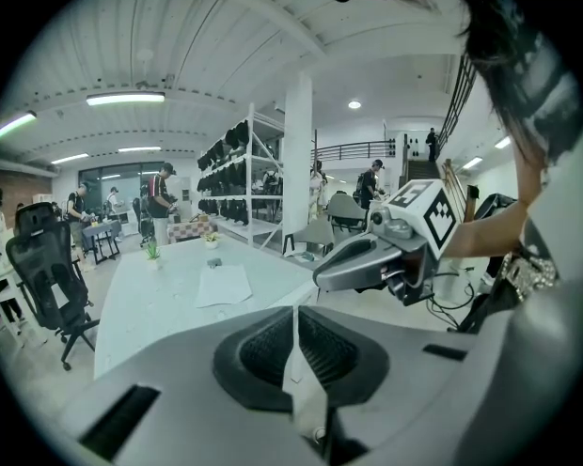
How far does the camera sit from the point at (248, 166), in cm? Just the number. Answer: 134.5
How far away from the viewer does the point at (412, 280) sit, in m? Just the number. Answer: 0.136
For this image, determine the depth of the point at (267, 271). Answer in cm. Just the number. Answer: 48.9
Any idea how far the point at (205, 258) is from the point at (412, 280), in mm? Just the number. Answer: 678
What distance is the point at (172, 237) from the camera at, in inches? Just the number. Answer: 65.6
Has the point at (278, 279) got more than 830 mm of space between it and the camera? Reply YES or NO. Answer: NO
